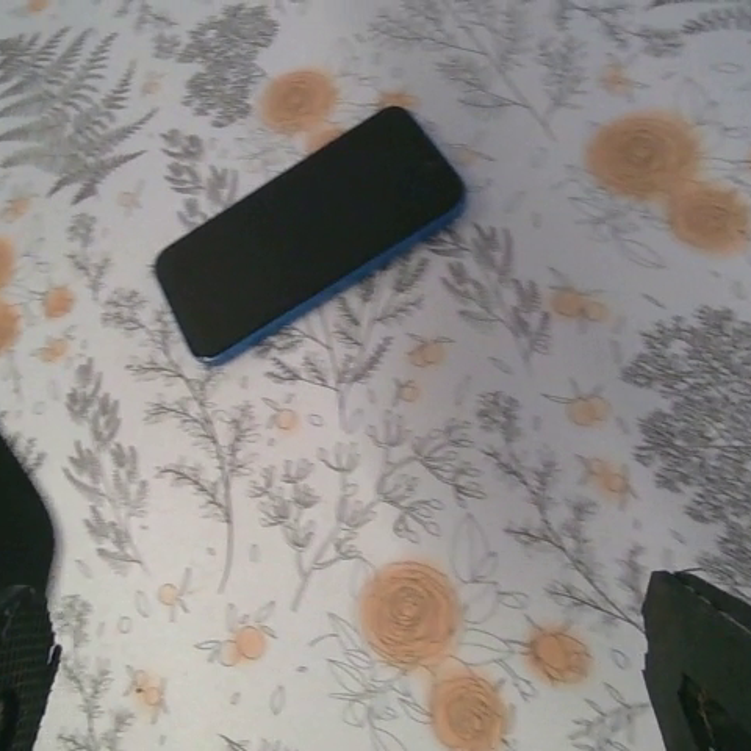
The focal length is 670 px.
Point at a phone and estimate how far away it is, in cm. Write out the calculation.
Location: (348, 210)
Edges: (176, 319), (439, 152)
Span in the image = √((439 - 176)² + (319 - 152)²) = 312 px
Physical span ≈ 14.5 cm
Depth = focal length × physical span / span in the image = 670 × 14.5 / 312 = 31.1 cm
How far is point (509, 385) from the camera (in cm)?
27.7
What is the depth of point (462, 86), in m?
0.33
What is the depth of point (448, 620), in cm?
25.5
